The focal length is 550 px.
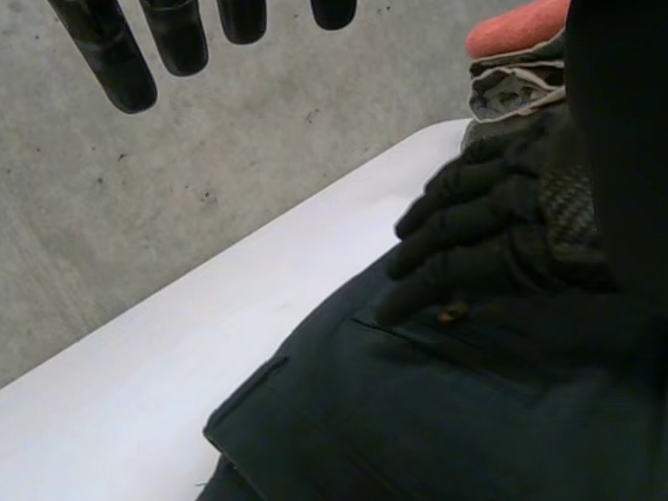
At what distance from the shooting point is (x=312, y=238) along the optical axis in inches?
25.58

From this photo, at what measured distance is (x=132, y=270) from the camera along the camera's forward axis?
26.82 inches

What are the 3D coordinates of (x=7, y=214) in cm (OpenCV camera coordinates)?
(-35.1, -3.9, 59.5)

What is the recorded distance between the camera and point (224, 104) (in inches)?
28.96

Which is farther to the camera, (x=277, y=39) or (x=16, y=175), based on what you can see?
(x=277, y=39)

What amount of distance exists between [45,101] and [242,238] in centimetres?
29.1

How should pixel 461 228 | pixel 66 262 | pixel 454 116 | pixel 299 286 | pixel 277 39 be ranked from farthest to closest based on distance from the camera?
pixel 454 116 → pixel 277 39 → pixel 66 262 → pixel 299 286 → pixel 461 228

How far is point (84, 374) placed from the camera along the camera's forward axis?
1.790ft

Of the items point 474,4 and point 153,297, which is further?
point 474,4

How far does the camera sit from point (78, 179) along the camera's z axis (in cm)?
63.5

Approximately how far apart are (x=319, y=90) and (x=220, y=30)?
0.175 m

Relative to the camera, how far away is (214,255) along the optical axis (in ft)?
2.444

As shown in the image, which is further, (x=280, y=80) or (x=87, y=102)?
(x=280, y=80)

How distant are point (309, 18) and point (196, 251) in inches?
14.99

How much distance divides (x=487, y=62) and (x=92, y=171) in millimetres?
475

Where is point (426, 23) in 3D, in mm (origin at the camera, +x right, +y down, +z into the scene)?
(165, -403, 954)

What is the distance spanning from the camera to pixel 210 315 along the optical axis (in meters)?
0.555

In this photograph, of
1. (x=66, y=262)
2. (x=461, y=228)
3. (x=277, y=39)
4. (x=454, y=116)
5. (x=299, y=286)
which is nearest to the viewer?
(x=461, y=228)

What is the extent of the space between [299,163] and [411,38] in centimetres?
32.2

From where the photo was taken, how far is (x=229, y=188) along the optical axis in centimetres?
75.2

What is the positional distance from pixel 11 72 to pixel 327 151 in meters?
0.425

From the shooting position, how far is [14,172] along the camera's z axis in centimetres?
59.6

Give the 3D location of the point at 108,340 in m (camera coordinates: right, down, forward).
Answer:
(-0.245, 0.098, 0.604)
